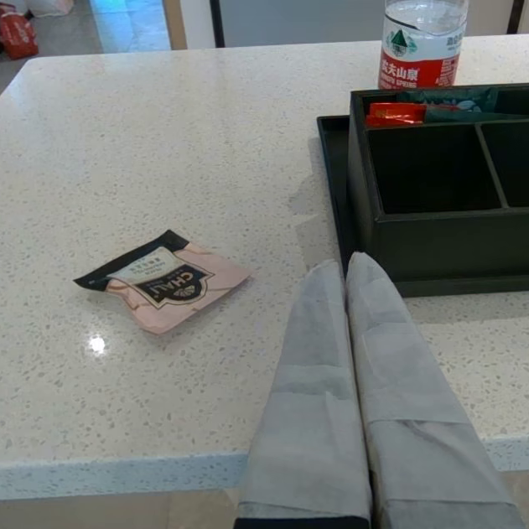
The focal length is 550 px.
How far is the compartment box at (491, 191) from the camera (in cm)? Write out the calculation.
Actual size: about 9.9 cm
Edges: (488, 122), (495, 274)
Size in the image = sqrt((495 - 488)^2 + (274 - 122)^2) = 152 px
Depth = focal length * actual size / size in the image = 550 * 9.9 / 152 = 35.8 cm
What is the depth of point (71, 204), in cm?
45.7
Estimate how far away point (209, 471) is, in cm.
30.1
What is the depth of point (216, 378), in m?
0.328
